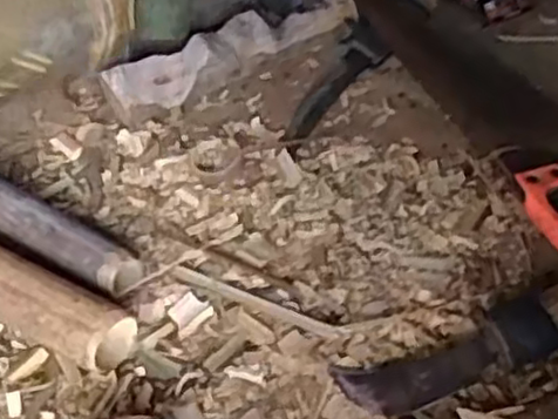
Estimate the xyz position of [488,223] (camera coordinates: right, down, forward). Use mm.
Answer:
(195, 13, 750)

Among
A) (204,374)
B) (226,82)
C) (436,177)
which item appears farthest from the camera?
(226,82)

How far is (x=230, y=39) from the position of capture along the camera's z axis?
92.2 centimetres

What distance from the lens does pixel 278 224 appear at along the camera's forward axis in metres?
0.772

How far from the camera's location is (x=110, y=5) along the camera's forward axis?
13.14 inches

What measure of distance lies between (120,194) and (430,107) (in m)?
0.345

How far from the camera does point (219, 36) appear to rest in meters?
0.924

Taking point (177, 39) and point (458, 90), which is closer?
point (458, 90)

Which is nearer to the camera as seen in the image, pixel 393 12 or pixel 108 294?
pixel 108 294

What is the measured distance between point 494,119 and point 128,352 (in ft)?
1.391

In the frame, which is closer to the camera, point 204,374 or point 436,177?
point 204,374

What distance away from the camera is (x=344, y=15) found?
36.33 inches

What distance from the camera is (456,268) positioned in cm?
72.2

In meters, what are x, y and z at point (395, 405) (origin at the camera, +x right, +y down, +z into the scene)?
(0.091, 0.152, 0.633)

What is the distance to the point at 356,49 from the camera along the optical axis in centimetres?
90.3

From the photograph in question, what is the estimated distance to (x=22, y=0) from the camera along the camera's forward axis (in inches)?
11.78

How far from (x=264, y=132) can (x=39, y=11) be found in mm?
568

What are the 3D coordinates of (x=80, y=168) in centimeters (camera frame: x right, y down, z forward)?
(-20.9, -4.4, 85.3)

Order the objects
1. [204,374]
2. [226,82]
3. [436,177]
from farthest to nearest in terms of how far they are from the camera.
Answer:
[226,82] > [436,177] > [204,374]

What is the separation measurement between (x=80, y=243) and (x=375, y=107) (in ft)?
1.152

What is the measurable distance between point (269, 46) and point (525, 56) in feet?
0.958

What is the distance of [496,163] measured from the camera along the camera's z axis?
2.549 ft

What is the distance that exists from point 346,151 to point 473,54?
0.635 feet
